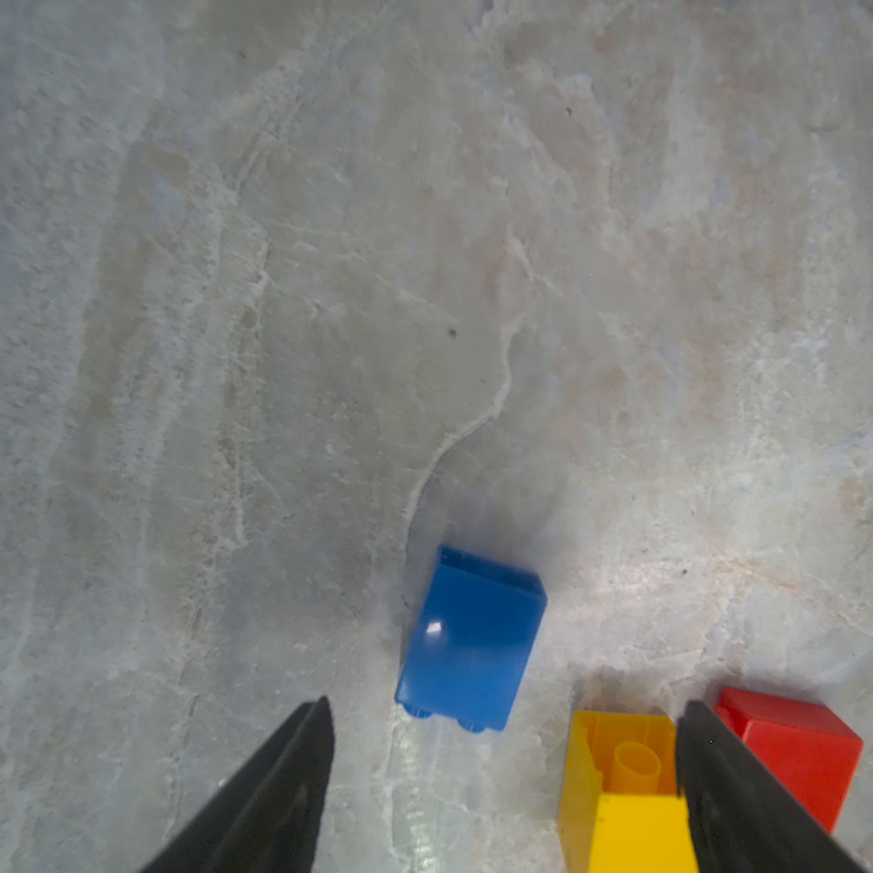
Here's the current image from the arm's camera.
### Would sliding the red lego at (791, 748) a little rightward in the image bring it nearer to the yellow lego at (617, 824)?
no

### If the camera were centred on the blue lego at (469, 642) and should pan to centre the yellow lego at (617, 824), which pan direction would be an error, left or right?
left

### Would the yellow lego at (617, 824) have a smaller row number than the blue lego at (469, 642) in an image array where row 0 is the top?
no

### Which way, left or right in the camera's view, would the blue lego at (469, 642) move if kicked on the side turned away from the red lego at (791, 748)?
right

